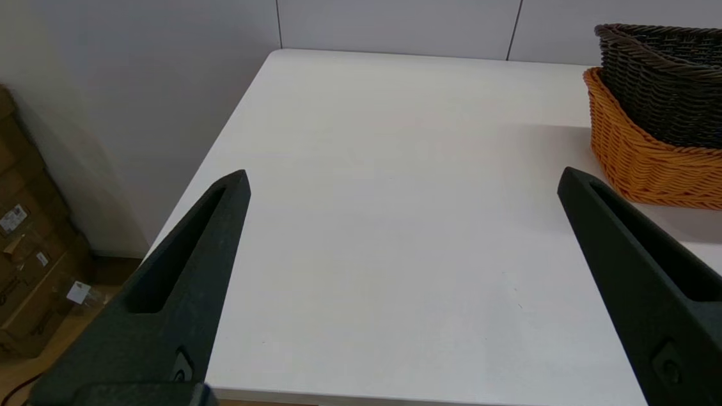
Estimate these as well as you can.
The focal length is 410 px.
[request] How far away does pixel 34,98 sit from the point where this was shot? A rough figure will do. Write numbers in words.
[reply] thirty-four inches
[request] Looking at this photo, what's the depth of pixel 557,153? A rough figure will do. Write numbers in words.
[reply] nineteen inches
[request] Next: pixel 300,15 or pixel 364,252, which is closer to the camera?
[reply] pixel 364,252
[request] What depth does the camera see the dark brown basket at pixel 693,84 at? A rough figure will do. Write numbers in words.
[reply] fourteen inches
[request] Give me the depth of pixel 126,141. A rough figure will do. Write numbers in words.
[reply] thirty-five inches
